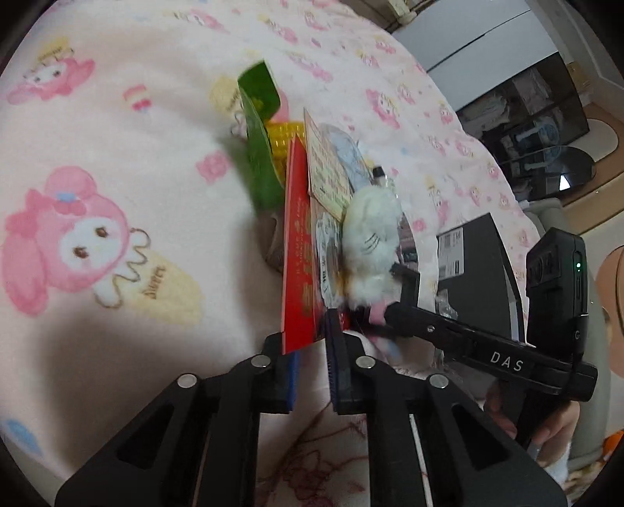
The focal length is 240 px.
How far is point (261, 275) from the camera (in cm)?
14.1
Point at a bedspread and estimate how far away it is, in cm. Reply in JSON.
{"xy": [137, 279], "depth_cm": 8.0}
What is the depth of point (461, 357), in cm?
9.7
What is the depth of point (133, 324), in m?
0.070
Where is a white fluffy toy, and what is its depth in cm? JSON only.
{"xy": [373, 215], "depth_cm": 15.4}
